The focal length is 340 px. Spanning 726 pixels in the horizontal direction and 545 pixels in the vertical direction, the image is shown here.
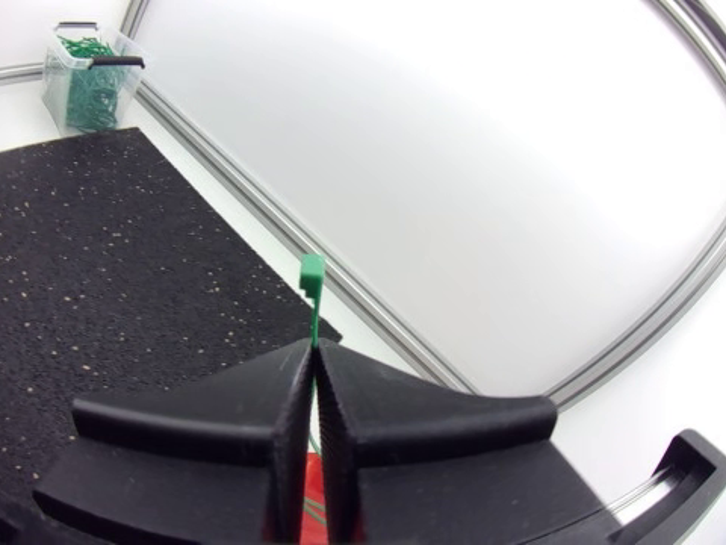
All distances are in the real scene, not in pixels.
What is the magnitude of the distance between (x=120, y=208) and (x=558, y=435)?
0.793 m

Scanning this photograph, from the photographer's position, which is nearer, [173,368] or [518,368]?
[173,368]

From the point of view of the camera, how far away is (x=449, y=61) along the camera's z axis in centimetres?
43.7

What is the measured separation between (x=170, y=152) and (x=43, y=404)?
0.560 metres

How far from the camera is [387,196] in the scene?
561mm

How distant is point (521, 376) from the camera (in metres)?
0.571

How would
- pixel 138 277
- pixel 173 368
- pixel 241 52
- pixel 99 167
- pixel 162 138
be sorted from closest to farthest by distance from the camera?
pixel 173 368
pixel 138 277
pixel 99 167
pixel 241 52
pixel 162 138

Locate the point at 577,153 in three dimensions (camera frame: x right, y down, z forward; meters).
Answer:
(0.322, -0.166, 0.415)

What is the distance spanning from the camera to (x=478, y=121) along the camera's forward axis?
459 mm

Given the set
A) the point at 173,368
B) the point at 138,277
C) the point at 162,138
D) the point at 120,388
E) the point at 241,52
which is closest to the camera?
the point at 120,388

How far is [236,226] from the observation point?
0.575 metres

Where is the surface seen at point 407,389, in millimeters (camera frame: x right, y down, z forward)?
(8, 21, 59)

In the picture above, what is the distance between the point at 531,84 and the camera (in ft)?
1.321

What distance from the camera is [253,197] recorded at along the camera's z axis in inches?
24.15

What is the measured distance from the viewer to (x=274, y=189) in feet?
2.112

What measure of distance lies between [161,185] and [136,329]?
0.292 metres

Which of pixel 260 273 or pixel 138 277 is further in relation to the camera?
pixel 260 273

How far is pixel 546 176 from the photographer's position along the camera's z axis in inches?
17.61

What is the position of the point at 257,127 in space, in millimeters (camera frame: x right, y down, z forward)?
(-201, -284, 609)

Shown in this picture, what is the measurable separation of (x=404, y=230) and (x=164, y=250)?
380mm

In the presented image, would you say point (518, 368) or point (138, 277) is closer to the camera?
point (138, 277)

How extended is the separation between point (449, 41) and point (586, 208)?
0.321m

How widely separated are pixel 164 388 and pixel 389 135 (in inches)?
18.87
